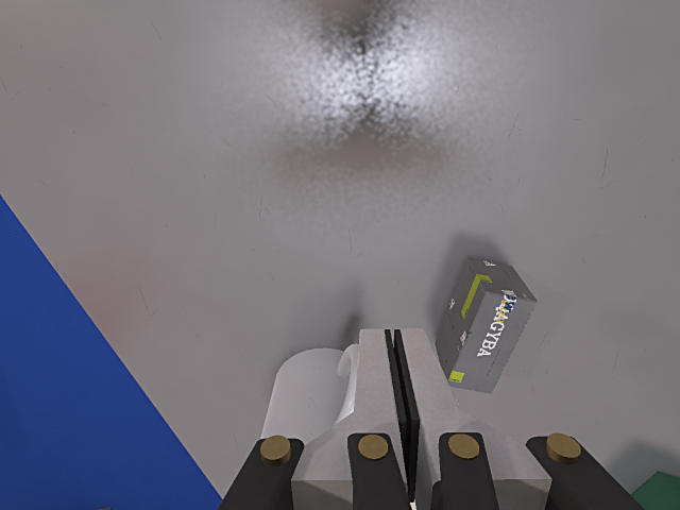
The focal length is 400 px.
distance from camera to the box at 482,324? Approximately 0.229 m.
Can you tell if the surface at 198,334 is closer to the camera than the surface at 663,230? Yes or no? No.
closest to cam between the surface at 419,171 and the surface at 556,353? The surface at 419,171.
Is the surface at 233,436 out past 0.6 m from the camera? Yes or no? No.
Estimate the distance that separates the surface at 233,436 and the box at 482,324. Approximately 0.236 m.
